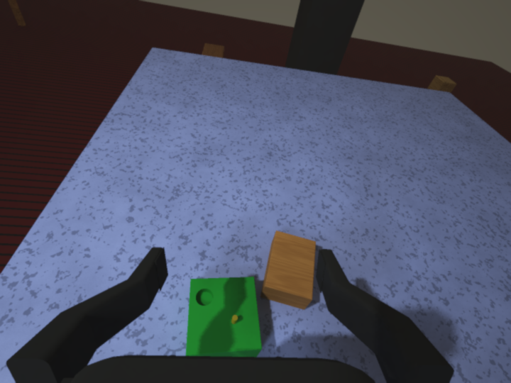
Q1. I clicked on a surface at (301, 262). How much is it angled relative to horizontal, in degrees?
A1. 0

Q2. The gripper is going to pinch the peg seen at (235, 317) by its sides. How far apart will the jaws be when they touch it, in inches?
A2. 0.2

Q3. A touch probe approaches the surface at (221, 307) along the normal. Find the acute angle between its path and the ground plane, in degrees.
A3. 90

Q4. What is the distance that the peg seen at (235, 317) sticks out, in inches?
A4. 0.4

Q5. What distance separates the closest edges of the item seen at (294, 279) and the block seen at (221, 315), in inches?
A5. 0.4

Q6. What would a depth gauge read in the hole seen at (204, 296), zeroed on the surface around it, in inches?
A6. 0.3

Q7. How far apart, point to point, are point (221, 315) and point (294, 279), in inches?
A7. 3.2

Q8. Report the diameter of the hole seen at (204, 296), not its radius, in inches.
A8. 0.6

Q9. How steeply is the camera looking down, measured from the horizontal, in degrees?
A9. 45

